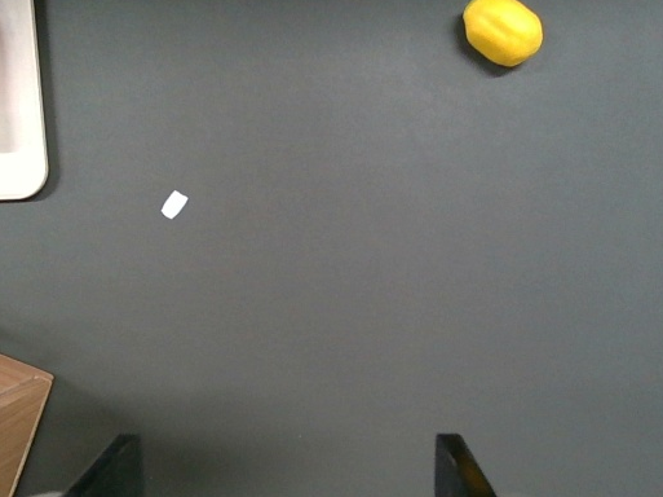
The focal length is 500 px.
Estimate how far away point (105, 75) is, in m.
0.53
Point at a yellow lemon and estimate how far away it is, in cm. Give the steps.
Position in the image: (503, 29)
Edge pixels: (468, 3), (534, 54)
Span in the image = sqrt((534 - 468)**2 + (54 - 3)**2) = 83 px
True span ~ 8.4 cm
Distance = focal length * true span / span in the image = 500 * 8.4 / 83 = 50.6 cm
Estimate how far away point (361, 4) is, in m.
0.52
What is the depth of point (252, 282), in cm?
54.7
